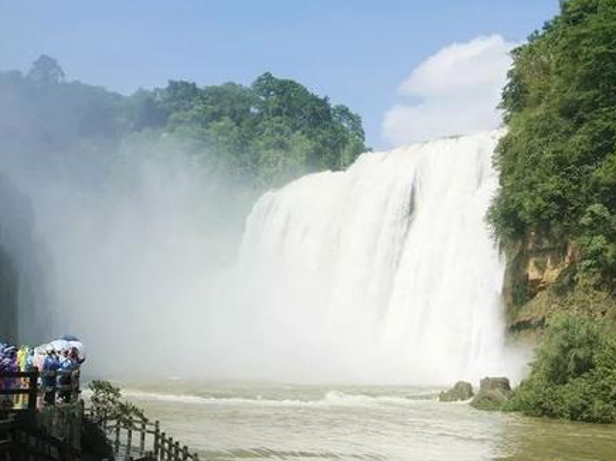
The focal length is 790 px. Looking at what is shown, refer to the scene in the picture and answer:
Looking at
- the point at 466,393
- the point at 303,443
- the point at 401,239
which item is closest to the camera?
the point at 303,443

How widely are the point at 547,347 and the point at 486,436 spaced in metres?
6.53

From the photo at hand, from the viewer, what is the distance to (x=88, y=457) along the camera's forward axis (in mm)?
15049

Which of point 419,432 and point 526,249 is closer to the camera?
point 419,432

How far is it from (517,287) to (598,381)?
10510 mm

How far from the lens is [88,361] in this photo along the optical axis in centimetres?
5798

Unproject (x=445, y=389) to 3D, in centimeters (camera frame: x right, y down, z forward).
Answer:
(572, 665, 3318)

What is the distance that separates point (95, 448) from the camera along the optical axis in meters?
15.6

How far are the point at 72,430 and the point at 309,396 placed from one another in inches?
709

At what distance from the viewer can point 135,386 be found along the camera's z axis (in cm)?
3474

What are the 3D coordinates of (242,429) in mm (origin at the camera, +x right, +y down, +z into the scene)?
(-1752, 5344, 21161)

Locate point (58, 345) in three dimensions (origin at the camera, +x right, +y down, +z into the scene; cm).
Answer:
(-484, 224, 1517)

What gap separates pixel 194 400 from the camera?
29.0 meters

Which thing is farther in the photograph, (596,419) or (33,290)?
(33,290)

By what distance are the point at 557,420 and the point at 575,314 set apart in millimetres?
6640

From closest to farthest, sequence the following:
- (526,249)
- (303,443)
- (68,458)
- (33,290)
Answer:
(68,458) → (303,443) → (526,249) → (33,290)

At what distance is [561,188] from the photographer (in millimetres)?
32446

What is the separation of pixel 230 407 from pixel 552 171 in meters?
16.6

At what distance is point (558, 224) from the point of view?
32.4 m

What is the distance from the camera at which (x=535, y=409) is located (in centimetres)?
2493

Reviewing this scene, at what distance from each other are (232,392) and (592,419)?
47.3 ft

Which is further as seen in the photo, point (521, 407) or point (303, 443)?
point (521, 407)

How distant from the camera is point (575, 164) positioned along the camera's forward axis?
107ft
